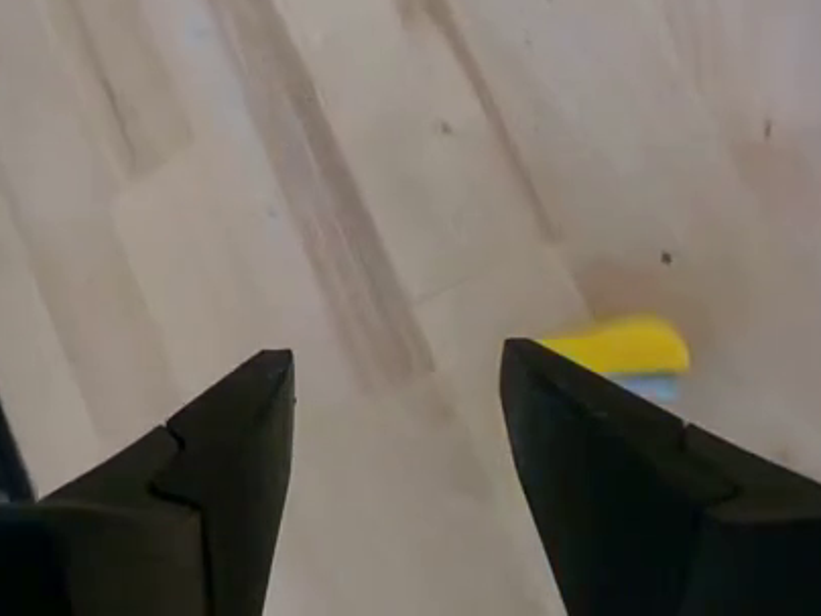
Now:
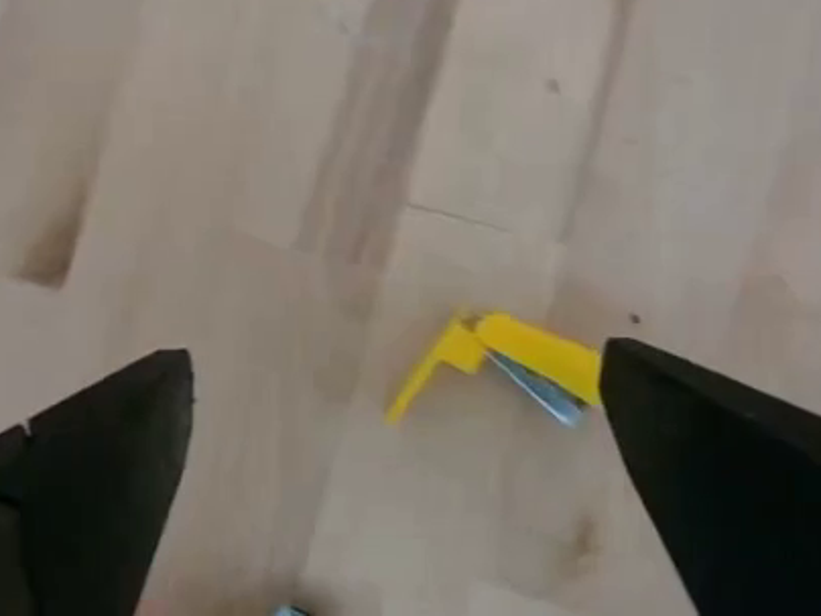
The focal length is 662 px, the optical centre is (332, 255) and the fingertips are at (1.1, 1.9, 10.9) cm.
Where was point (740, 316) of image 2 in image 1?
[759, 185]
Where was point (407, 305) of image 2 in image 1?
[473, 383]
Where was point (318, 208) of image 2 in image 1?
[354, 354]
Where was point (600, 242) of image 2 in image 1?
[585, 218]
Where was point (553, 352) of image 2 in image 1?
[617, 343]
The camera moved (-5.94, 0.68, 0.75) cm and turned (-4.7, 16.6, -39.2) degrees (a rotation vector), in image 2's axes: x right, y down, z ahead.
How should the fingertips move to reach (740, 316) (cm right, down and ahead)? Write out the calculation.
Match in image 1: (759, 185)
Lens distortion: small
With the camera's turn undone = (759, 185) rotated by (4.7, -16.6, 39.2) degrees = (508, 338)
Parallax in x = 508 − 740 = -232 px
Pixels from centre = 508 − 332 = 176 px
Depth = (focal length × move right − pixels from centre × move ahead) ÷ parallax = (662 × (-5.94) − 176 × 0.75) ÷ (-232) = (-3932.28 − 132) ÷ (-232) = -4064.28 ÷ (-232) = 17.5 cm
Right of the camera = (x − centre x) × depth ÷ focal length = (740 − 332) × 17.5 ÷ 662 = 10.8 cm
Down from the camera = (y − centre y) × depth ÷ focal length = (316 − 255) × 17.5 ÷ 662 = 1.6 cm
From the fingertips = (right, down, depth) − fingertips = (10.8, 1.6, 17.5) − (1.1, 1.9, 10.9) = (9.7, -0.3, 6.6) cm
Between the fingers? no
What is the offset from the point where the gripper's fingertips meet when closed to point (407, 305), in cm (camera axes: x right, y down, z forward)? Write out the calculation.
Match in image 1: (473, 383)
Lens distortion: small
With the camera's turn undone = (473, 383) rotated by (4.7, -16.6, 39.2) degrees = (200, 327)
Parallax in x = 200 − 407 = -207 px
Pixels from centre = 200 − 332 = -132 px
Depth = (focal length × move right − pixels from centre × move ahead) ÷ parallax = (662 × (-5.94) − (-132) × 0.75) ÷ (-207) = (-3932.28 − (-99)) ÷ (-207) = -3833.28 ÷ (-207) = 18.5 cm
Right of the camera = (x − centre x) × depth ÷ focal length = (407 − 332) × 18.5 ÷ 662 = 2.1 cm
Down from the camera = (y − centre y) × depth ÷ focal length = (305 − 255) × 18.5 ÷ 662 = 1.4 cm
From the fingertips = (right, down, depth) − fingertips = (2.1, 1.4, 18.5) − (1.1, 1.9, 10.9) = (1.0, -0.5, 7.6) cm
Between the fingers? no
